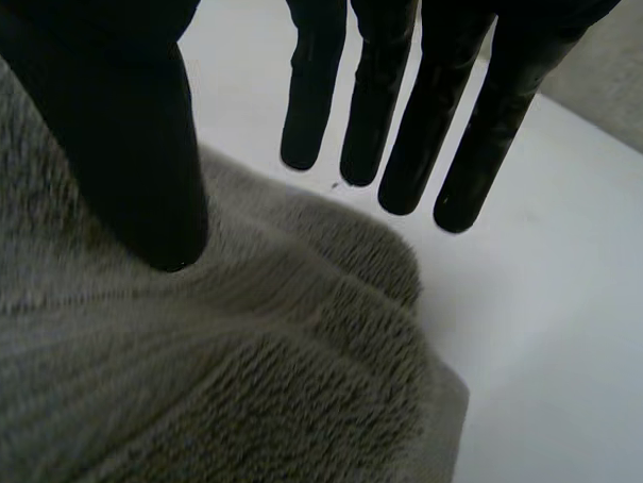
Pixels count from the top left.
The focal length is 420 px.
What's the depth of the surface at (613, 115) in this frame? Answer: Around 53.0 centimeters
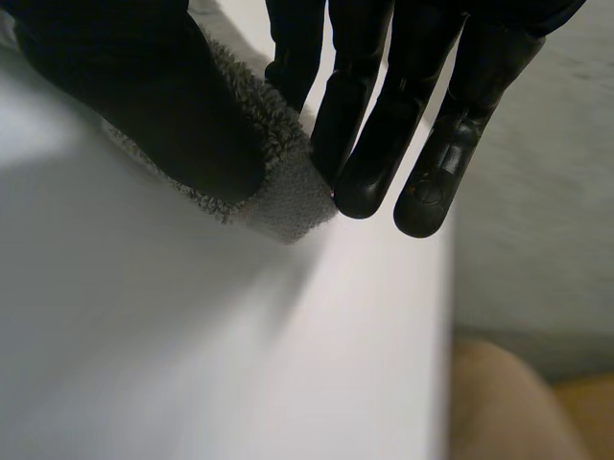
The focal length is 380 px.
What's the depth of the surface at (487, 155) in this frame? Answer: Around 62.0 centimeters
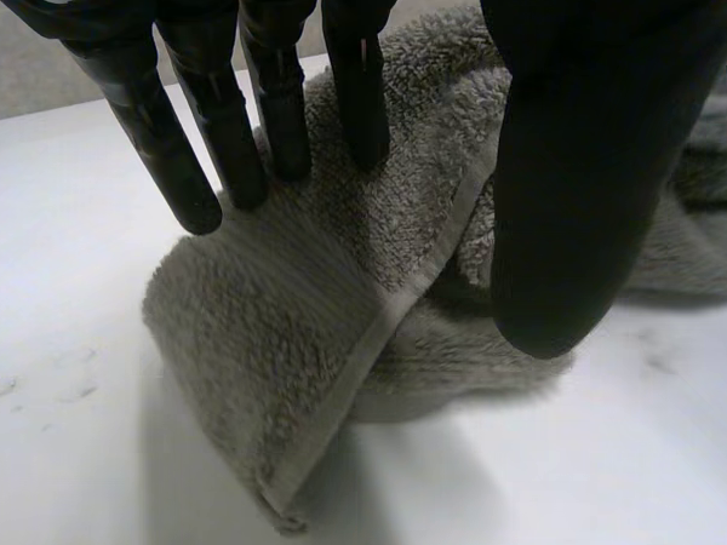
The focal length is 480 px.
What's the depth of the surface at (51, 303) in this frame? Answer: Around 25.5 centimeters
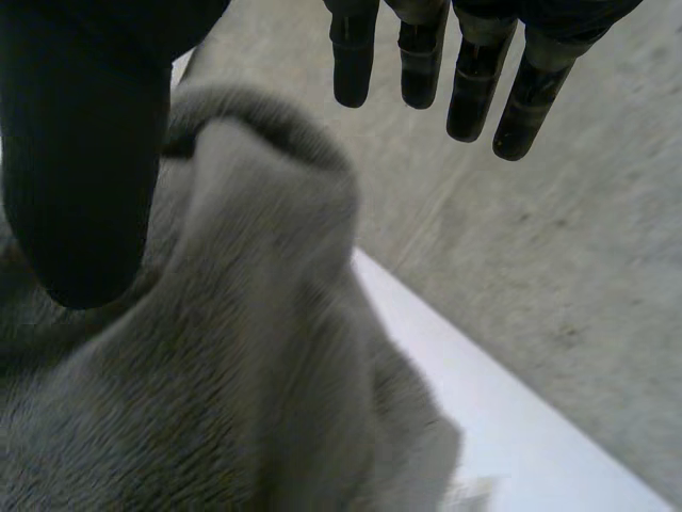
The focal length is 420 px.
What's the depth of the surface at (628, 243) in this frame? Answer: Around 42.1 centimeters
